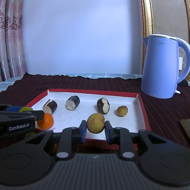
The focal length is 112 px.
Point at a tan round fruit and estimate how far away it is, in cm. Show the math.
Position in the image: (96, 123)
Endpoints: (94, 133), (96, 112)
Size in pixels = sqrt((96 - 94)^2 + (133 - 112)^2) = 21 px
Physical size: about 2.6 cm
Depth = focal length * physical size / size in pixels = 112 * 2.6 / 21 = 13.9 cm
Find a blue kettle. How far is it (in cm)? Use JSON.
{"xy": [162, 66], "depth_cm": 33.2}
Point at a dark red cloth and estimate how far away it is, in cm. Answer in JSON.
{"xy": [167, 108], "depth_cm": 29.9}
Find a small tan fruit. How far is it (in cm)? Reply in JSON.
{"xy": [122, 111], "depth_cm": 27.2}
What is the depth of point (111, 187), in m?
0.04
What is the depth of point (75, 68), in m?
0.95
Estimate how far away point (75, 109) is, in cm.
32.2
